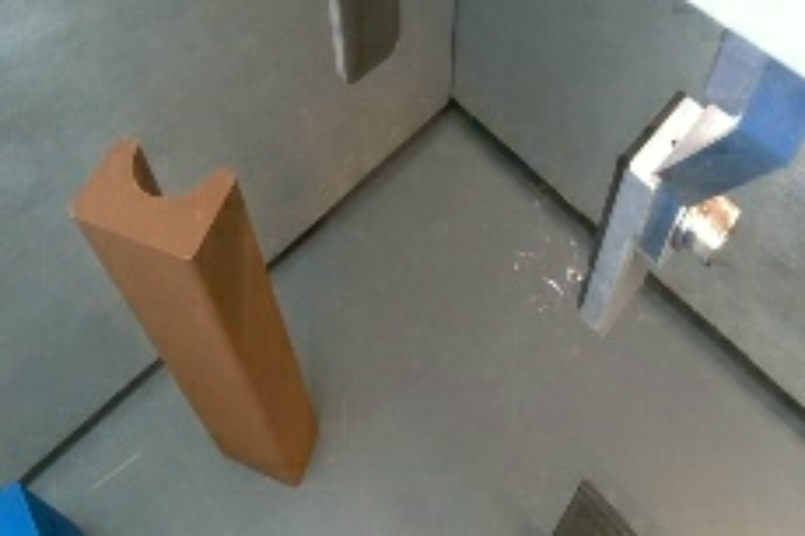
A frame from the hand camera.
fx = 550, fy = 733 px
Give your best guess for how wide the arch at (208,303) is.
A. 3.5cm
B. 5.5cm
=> B. 5.5cm
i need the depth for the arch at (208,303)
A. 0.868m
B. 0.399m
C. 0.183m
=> C. 0.183m
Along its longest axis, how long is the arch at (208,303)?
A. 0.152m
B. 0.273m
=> A. 0.152m
